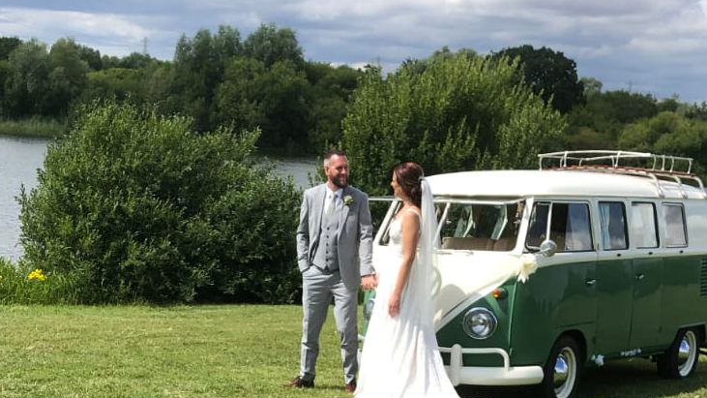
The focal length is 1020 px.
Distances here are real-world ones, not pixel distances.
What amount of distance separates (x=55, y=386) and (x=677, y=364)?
729 cm

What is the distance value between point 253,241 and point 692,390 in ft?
43.6

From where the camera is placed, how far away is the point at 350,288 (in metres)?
9.55

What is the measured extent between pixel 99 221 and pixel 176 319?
4702mm

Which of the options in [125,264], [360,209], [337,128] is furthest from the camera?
[337,128]

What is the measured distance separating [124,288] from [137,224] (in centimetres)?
151

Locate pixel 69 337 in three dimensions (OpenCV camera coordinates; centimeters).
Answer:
(-378, 184, 1362)

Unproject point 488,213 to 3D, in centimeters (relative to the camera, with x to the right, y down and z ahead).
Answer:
(135, 14, 1014)

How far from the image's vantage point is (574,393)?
10.2 meters

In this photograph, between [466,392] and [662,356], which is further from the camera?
[662,356]

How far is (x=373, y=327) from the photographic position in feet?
30.1

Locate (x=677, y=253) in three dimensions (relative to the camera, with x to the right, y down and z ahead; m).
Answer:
(3.78, 0.63, 11.74)

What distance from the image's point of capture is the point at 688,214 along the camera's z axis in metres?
12.2

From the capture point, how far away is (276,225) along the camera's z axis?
77.3 feet

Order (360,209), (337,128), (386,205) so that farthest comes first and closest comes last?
(337,128)
(386,205)
(360,209)

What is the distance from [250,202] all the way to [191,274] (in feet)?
8.11

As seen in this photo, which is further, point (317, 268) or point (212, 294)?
point (212, 294)

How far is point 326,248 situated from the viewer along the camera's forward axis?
376 inches

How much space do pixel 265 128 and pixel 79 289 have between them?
53329 millimetres

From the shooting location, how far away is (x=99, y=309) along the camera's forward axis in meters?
19.3

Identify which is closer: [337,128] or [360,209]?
[360,209]

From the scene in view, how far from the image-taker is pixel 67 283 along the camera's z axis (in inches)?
826

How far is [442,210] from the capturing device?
10321 mm
